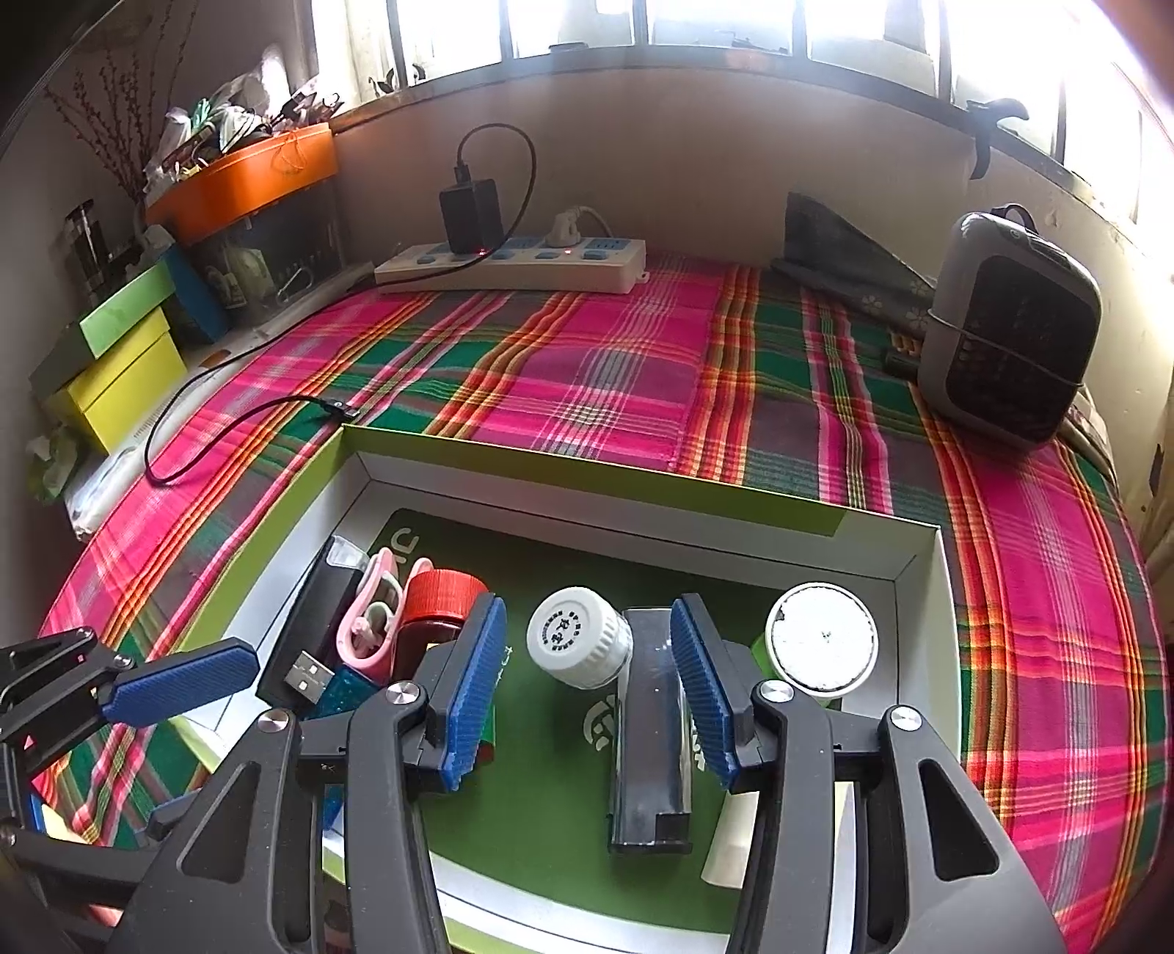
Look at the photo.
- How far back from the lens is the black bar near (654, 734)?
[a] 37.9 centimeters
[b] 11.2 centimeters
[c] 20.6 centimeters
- b
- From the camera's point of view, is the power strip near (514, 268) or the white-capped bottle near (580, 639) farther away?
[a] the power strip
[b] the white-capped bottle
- a
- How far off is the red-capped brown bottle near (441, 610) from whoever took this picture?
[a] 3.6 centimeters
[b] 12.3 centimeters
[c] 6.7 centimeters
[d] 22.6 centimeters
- b
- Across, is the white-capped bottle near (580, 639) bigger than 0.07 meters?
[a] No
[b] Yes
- a
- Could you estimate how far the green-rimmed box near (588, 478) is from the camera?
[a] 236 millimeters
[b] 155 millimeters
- b
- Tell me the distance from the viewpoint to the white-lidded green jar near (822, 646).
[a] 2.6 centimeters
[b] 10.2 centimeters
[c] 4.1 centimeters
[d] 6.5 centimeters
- b
